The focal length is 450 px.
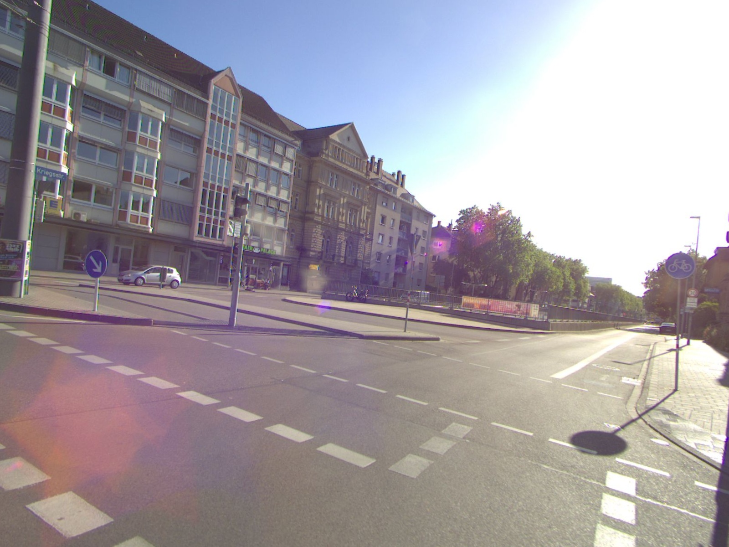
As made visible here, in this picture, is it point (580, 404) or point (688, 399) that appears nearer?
point (580, 404)

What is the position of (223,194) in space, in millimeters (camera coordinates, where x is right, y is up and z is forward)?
(-13337, 7158, 42633)

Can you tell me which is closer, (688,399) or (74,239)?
(688,399)

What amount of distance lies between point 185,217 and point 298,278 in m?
17.9

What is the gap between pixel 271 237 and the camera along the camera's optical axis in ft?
161

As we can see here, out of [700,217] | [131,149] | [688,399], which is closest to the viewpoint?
[688,399]

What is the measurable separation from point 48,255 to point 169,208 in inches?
385

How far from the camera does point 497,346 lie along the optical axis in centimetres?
1608

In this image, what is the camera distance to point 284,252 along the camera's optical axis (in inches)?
1984

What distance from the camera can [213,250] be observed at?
41.8 m

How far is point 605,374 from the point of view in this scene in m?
12.7

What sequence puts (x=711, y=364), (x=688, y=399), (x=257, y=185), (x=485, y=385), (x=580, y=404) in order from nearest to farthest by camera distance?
(x=580, y=404)
(x=485, y=385)
(x=688, y=399)
(x=711, y=364)
(x=257, y=185)

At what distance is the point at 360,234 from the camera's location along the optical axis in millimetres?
62691

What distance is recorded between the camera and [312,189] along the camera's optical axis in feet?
182

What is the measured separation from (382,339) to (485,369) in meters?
3.61

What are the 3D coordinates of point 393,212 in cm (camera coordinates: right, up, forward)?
(471, 952, 7271)

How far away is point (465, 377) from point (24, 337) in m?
7.67

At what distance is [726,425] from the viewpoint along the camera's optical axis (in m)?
7.39

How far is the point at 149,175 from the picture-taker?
3910 cm

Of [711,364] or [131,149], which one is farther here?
[131,149]

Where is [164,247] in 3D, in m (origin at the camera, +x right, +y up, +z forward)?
(-17.16, 2.15, 38.77)

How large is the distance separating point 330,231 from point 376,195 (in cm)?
1408

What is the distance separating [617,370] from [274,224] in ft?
131
